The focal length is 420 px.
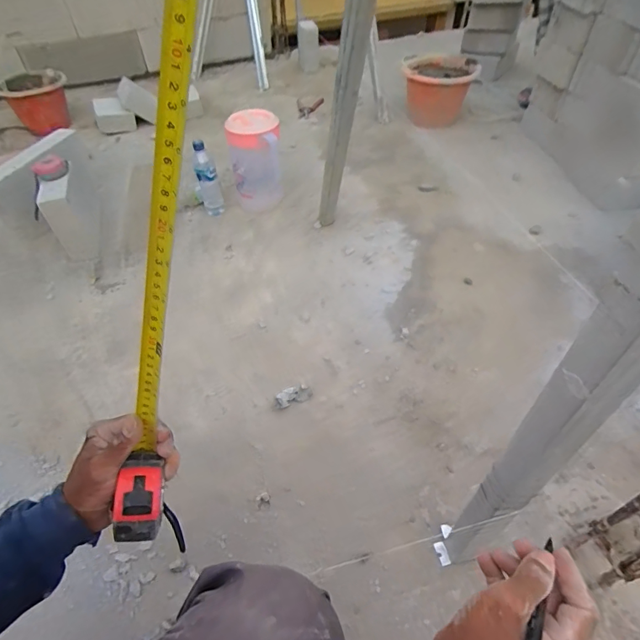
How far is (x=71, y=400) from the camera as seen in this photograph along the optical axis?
0.88 meters

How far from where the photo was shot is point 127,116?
193.5 centimetres

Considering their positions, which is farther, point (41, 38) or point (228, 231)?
point (41, 38)

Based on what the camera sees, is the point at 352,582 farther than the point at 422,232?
No

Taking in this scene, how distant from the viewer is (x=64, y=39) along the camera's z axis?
2.16 m

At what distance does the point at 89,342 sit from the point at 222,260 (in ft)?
1.38

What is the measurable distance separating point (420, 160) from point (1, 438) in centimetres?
153.2

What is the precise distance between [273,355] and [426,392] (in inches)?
13.44

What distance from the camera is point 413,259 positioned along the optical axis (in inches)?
46.62

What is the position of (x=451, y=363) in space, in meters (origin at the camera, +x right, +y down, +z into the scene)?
(0.284, 0.095, 0.921)

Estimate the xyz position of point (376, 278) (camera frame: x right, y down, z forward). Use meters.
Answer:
(0.148, -0.110, 1.130)

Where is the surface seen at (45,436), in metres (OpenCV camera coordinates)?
(-0.569, 0.241, 0.824)

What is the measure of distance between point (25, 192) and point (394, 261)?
1158 millimetres

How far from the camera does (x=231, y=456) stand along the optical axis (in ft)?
2.53

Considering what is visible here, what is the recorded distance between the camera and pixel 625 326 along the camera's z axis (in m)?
0.27

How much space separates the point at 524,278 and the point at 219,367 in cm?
80.2

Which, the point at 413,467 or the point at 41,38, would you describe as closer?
the point at 413,467

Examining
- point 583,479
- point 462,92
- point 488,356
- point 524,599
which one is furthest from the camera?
point 462,92

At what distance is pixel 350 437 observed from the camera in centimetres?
80.4

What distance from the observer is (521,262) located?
116.1 cm

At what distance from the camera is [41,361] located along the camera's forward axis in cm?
97.2

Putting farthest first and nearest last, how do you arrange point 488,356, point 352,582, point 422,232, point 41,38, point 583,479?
point 41,38
point 422,232
point 488,356
point 583,479
point 352,582

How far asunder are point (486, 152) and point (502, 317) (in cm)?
86.1
